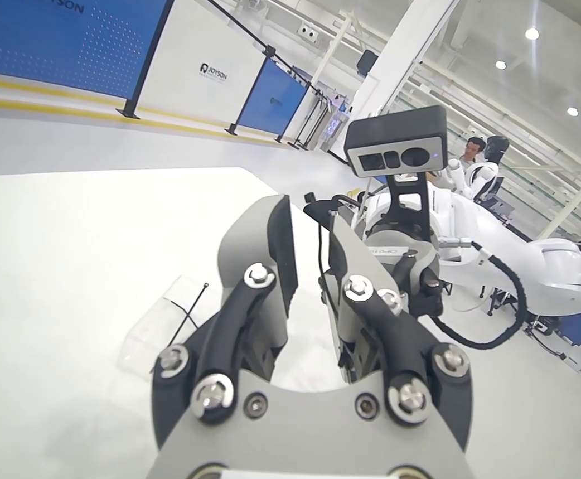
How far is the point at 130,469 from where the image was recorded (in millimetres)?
195

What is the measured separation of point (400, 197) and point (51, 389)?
0.316 metres

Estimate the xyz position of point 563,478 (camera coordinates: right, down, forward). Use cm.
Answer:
(146.3, 131.5, 121.5)

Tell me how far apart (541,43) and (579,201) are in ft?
9.020

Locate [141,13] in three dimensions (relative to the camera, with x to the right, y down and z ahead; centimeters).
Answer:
(-99.3, -148.2, 163.9)

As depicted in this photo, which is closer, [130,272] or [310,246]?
[130,272]

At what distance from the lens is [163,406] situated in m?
0.067

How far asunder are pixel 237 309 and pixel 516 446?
2.040 metres

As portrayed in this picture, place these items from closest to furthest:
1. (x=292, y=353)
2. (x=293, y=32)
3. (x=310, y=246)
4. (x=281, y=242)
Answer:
(x=281, y=242) < (x=292, y=353) < (x=310, y=246) < (x=293, y=32)

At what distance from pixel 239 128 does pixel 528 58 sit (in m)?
5.061

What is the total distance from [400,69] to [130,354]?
512.6 cm

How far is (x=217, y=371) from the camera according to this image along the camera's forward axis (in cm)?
6.8

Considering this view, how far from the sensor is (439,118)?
0.148 meters

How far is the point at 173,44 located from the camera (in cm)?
201.2

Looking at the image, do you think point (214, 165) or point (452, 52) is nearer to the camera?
point (214, 165)

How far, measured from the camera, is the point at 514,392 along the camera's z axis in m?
1.700

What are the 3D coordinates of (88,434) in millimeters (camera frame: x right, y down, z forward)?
(-144, 139, 198)

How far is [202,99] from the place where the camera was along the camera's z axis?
2640 millimetres

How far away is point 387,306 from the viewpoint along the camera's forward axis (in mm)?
82

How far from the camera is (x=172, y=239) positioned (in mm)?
403

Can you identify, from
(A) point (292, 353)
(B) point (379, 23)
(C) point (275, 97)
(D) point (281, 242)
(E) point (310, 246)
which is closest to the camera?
(D) point (281, 242)

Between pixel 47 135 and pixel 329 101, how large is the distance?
13.255 ft

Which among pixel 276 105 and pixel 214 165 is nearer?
pixel 214 165
